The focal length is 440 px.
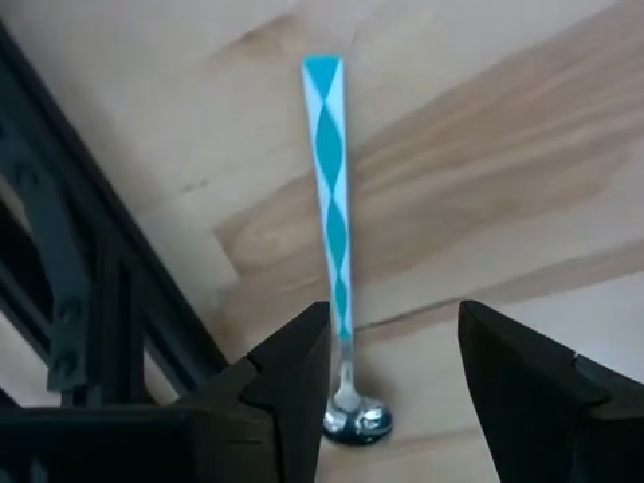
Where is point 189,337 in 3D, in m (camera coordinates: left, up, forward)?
(0.064, -0.047, 0.216)

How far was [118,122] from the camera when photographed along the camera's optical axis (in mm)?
189

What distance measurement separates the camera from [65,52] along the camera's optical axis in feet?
0.597

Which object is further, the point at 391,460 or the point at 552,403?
the point at 391,460

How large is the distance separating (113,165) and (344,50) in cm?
11.2

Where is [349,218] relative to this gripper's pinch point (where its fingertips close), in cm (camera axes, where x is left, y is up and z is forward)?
(0.6, 3.0, 8.0)

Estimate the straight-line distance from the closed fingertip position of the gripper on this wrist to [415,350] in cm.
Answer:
10.9

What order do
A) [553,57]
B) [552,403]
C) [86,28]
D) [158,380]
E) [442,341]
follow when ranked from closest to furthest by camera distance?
1. [552,403]
2. [553,57]
3. [86,28]
4. [442,341]
5. [158,380]

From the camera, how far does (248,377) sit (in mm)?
67

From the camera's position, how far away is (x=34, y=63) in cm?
18.6

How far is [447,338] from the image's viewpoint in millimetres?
202

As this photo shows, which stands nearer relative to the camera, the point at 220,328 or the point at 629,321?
the point at 629,321

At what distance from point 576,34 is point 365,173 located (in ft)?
0.299

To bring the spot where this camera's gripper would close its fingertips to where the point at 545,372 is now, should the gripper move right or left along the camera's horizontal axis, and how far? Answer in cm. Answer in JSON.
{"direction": "right", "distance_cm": 1.7}

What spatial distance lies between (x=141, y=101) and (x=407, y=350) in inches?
6.38

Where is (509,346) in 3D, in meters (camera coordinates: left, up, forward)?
(-0.034, -0.019, 0.077)

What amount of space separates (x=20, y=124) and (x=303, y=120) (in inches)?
4.24

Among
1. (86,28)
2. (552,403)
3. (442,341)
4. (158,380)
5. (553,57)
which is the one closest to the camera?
(552,403)

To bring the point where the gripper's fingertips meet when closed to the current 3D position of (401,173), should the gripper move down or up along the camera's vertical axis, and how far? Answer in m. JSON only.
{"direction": "up", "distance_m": 0.048}

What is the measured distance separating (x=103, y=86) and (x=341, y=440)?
0.644 ft

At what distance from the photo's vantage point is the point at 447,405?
21.8 centimetres

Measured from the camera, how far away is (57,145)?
183 millimetres

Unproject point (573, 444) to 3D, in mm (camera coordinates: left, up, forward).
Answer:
(-36, -29, 58)

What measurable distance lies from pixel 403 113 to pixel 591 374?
0.126 m

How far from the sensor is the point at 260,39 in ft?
0.548

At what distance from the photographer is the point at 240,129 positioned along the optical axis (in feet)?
0.595

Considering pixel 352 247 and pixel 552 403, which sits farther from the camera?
pixel 352 247
